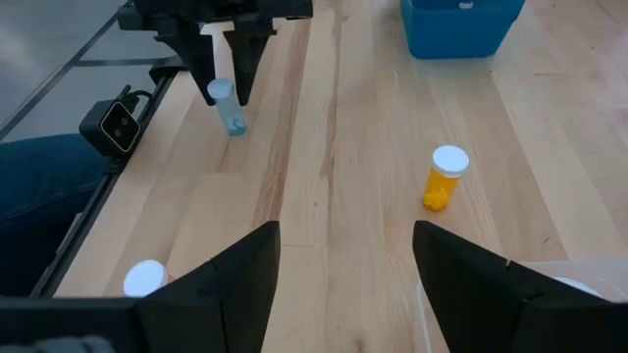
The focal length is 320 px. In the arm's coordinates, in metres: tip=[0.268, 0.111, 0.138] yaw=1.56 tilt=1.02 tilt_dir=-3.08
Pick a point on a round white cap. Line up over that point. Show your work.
Round white cap: at (221, 86)
Spot straight below the gripper: (355, 331)
Offset right in the image ~ -0.115 m
Offset up in the image ~ 0.215 m
Image right, in the arm's axes = (cos(yaw), sin(yaw)) = (cos(1.56), sin(1.56)) = (0.011, 1.000)
Image up, in the arm's axes = (-sin(yaw), cos(yaw)) = (-1.000, 0.011)
Move = offset right * image right + offset up * image up = -0.115 * (0.011, 1.000) + 0.215 * (-1.000, 0.011) = (-0.216, -0.113) m
New position = tip + move = (0.268, 0.111) + (-0.216, -0.113) = (0.052, -0.002) m
Distance to move = sqrt((-0.216)**2 + (-0.113)**2) = 0.244 m
Lined up before moving (within 0.02 m)? 0.244 >= 0.02, so no
